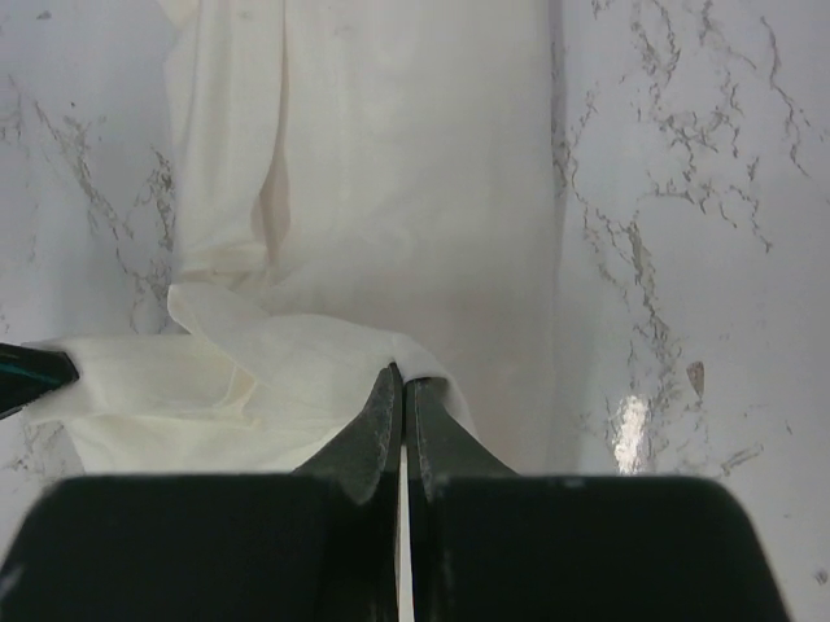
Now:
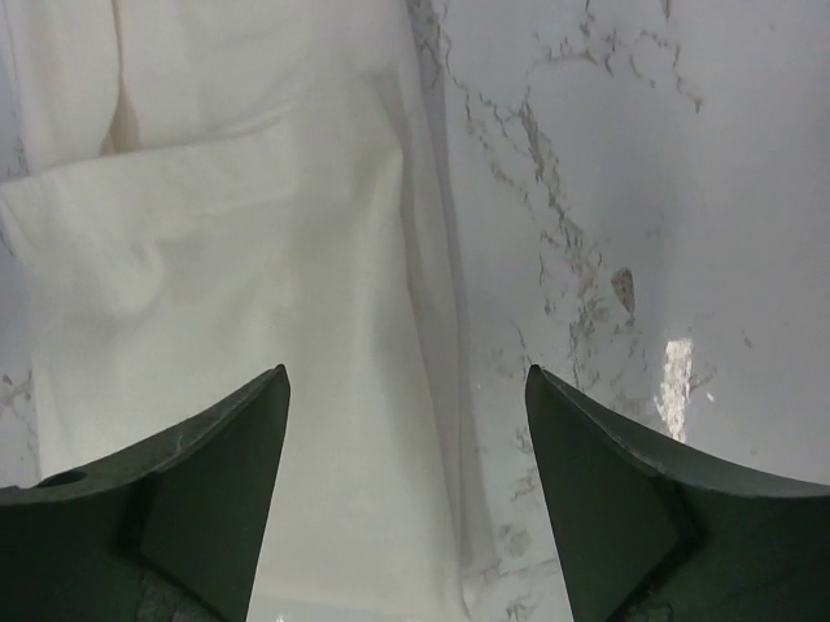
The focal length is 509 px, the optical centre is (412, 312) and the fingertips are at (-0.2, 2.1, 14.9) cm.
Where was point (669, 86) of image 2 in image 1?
[748, 229]
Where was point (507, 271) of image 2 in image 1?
[602, 351]
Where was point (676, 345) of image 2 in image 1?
[733, 425]
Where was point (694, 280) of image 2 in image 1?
[752, 377]
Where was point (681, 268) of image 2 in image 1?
[743, 367]
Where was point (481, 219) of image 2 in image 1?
[586, 307]
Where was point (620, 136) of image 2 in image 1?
[706, 260]
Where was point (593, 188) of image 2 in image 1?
[680, 296]
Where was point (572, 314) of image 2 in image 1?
[652, 391]
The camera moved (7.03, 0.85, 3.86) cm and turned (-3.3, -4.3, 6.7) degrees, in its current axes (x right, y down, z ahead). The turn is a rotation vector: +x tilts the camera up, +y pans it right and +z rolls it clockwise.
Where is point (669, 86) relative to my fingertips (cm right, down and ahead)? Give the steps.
Same point in image 1: (748, 229)
Lens distortion: small
With the camera's turn undone = (748, 229) rotated by (3.3, 4.3, -6.7) degrees = (796, 149)
Disparity in x = 796 - 669 = 127 px
Pixels from centre = 796 - 412 = 384 px
Depth = (focal length * move right - pixels from centre * move ahead) / disparity = (509 * 7.03 - 384 * 3.86) / 127 = (3578.27 - 1482.24) / 127 = 2096.03 / 127 = 16.5 cm
Right of the camera: about 8.5 cm
Down from the camera: about -7.4 cm
From the fingertips = (right, down, depth) - fingertips = (8.5, -7.4, 16.5) - (-0.2, 2.1, 14.9) = (8.7, -9.5, 1.6) cm
If I closed now, would that point be between the fingertips? no
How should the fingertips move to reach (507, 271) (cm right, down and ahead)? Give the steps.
Same point in image 1: (602, 351)
Lens distortion: small
With the camera's turn undone = (602, 351) rotated by (3.3, 4.3, -6.7) degrees = (648, 297)
Disparity in x = 648 - 507 = 141 px
Pixels from centre = 648 - 412 = 236 px
Depth = (focal length * move right - pixels from centre * move ahead) / disparity = (509 * 7.03 - 236 * 3.86) / 141 = (3578.27 - 910.96) / 141 = 2667.31 / 141 = 18.9 cm
Right of the camera = (x - centre x) * depth / focal length = (507 - 412) * 18.9 / 509 = 3.5 cm
Down from the camera = (y - centre y) * depth / focal length = (271 - 312) * 18.9 / 509 = -1.5 cm
From the fingertips = (right, down, depth) - fingertips = (3.5, -1.5, 18.9) - (-0.2, 2.1, 14.9) = (3.7, -3.6, 4.0) cm
If I closed now, would that point be between the fingertips? no
